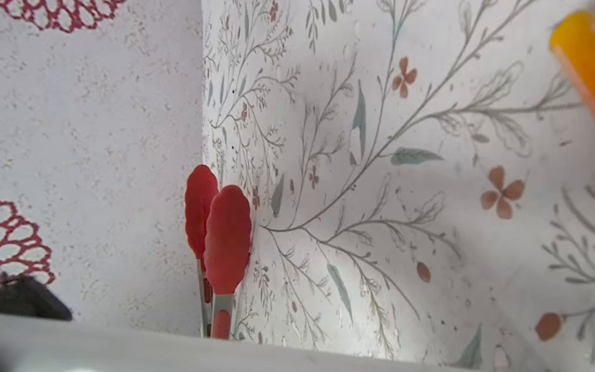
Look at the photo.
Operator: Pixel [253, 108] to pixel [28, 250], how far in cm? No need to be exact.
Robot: 39 cm
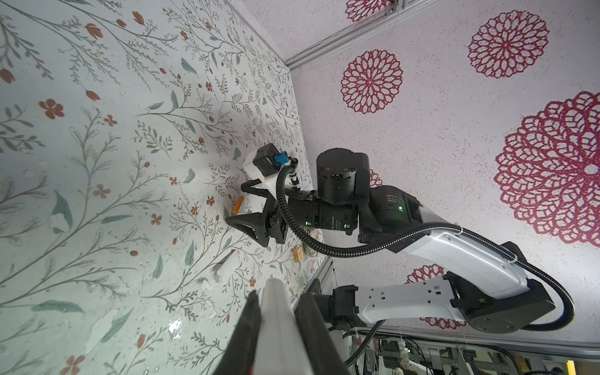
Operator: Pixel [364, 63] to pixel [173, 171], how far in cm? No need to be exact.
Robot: 77 cm
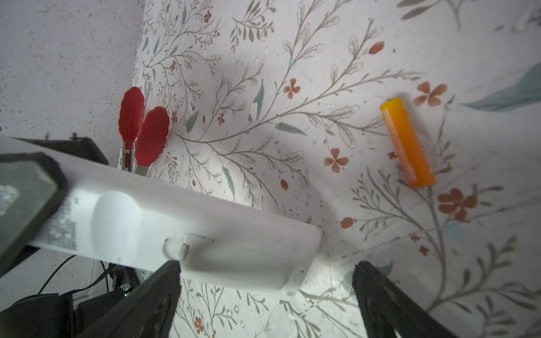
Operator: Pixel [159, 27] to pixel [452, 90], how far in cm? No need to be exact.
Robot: 41 cm
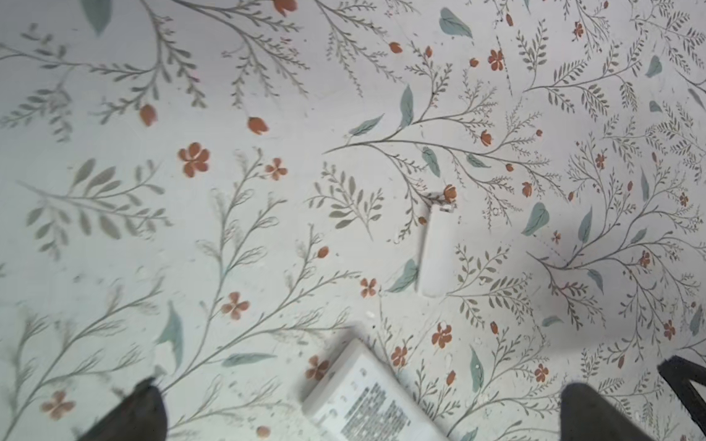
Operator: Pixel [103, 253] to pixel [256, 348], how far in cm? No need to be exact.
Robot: 9 cm
